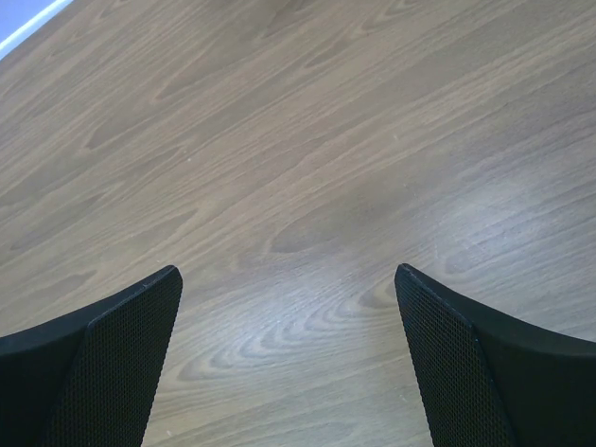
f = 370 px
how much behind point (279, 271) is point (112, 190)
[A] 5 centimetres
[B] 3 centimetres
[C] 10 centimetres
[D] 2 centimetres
[C] 10 centimetres
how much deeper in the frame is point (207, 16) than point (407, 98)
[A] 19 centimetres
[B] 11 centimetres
[B] 11 centimetres
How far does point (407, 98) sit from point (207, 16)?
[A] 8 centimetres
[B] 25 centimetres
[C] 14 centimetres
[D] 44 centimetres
[B] 25 centimetres
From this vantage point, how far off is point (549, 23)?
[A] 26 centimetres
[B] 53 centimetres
[A] 26 centimetres
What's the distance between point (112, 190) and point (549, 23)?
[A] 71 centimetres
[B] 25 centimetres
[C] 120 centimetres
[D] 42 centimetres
[D] 42 centimetres
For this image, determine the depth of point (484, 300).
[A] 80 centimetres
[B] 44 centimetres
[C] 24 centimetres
[C] 24 centimetres
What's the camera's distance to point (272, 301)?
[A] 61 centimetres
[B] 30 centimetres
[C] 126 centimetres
[B] 30 centimetres
